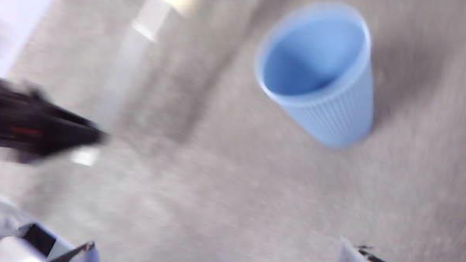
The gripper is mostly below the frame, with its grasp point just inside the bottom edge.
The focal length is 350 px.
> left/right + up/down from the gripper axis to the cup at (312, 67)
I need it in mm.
78 millimetres right, 56 millimetres up
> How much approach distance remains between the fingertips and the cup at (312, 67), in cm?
20.5 centimetres
